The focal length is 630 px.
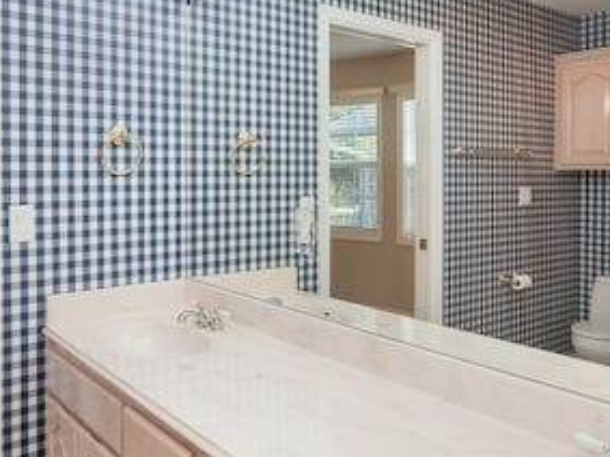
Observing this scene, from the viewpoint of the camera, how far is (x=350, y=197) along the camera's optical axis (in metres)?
1.81

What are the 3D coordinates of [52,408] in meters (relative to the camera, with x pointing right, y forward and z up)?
(-0.82, 2.00, -0.57)

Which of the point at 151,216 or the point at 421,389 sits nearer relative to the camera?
the point at 421,389

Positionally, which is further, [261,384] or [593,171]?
[261,384]

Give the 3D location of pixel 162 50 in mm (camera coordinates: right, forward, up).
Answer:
(-535, 2244, 664)

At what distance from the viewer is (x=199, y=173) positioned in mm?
2299

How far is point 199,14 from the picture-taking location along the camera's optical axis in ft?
7.40

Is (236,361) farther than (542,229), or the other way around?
(236,361)

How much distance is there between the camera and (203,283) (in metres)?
2.28

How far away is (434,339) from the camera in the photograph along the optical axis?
1530 millimetres

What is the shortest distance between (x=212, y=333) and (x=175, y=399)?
64 cm

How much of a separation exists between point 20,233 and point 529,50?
1582 millimetres

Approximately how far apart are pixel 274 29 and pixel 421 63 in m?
0.69

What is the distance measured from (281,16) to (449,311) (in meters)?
1.10

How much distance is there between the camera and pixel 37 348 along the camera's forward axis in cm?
205

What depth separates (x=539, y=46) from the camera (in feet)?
4.26

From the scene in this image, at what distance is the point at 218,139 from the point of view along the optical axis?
7.36 ft

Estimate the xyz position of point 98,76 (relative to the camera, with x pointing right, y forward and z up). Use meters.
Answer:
(-0.73, 2.10, 0.53)

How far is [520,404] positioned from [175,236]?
1.41m

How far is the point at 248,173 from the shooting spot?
219 cm

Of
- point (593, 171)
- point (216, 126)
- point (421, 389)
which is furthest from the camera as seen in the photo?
point (216, 126)

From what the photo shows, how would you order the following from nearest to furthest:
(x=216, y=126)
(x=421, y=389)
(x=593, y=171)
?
(x=593, y=171)
(x=421, y=389)
(x=216, y=126)

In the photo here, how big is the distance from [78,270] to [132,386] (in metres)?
0.76
